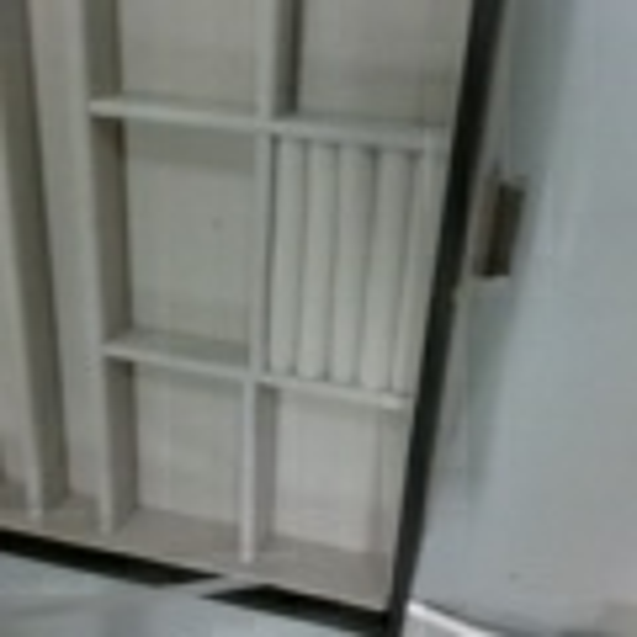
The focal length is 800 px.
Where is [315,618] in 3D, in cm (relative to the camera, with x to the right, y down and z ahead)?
(-1.0, 9.7, 28.6)

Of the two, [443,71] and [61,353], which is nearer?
[443,71]

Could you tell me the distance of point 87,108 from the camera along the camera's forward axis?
0.245m

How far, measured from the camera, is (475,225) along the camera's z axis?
27.7cm

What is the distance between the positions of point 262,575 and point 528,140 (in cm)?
19.2

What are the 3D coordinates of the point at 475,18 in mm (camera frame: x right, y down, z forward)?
(31, -77, 193)

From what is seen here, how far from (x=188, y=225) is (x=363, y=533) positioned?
128mm

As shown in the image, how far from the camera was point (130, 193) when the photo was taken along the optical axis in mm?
267

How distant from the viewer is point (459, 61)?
22.6 cm

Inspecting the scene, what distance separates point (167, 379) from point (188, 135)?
0.293 ft

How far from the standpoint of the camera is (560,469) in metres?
0.364

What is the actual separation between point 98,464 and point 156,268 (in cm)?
7.8

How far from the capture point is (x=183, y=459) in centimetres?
30.4

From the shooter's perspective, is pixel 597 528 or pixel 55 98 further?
pixel 597 528

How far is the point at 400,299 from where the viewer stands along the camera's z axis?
0.805ft

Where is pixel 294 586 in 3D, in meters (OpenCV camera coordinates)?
(-0.018, 0.087, 0.288)

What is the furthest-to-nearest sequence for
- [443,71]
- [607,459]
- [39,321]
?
[607,459]
[39,321]
[443,71]

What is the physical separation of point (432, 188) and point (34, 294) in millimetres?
146

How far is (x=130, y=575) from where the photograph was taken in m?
0.306

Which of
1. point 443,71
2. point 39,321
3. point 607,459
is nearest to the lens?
point 443,71

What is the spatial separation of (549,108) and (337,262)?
11.9 cm

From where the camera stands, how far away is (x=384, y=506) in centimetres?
28.9
